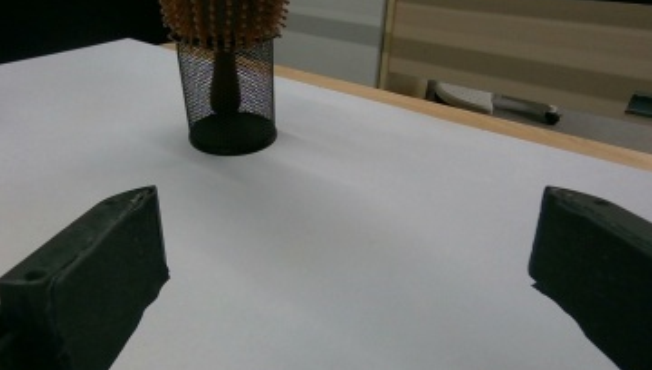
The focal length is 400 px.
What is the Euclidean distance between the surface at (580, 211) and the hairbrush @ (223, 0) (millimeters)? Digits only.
224
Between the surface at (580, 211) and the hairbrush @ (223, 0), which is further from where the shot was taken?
hairbrush @ (223, 0)
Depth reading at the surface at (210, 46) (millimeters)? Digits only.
271
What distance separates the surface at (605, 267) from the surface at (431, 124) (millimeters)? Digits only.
356
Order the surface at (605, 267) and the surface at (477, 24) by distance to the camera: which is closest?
surface at (605, 267)
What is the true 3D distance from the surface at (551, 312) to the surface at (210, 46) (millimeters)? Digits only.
266
